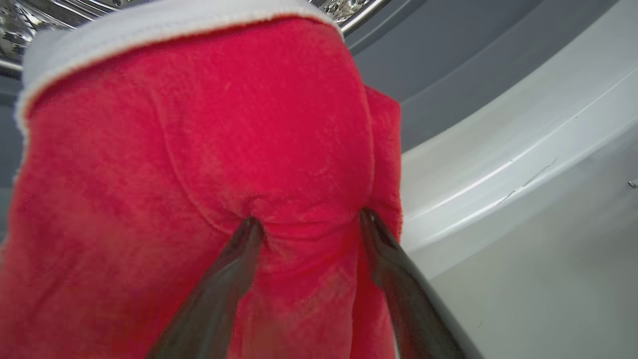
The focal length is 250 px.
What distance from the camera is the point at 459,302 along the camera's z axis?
15.46 inches

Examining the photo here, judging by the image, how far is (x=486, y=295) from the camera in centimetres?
41.3

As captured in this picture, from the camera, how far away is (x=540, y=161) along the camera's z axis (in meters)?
0.11

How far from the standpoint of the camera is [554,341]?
15.07 inches

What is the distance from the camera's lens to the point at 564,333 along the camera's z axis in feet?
1.30

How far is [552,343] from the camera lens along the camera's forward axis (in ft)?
1.24

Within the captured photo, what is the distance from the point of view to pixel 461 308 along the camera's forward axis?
15.21 inches
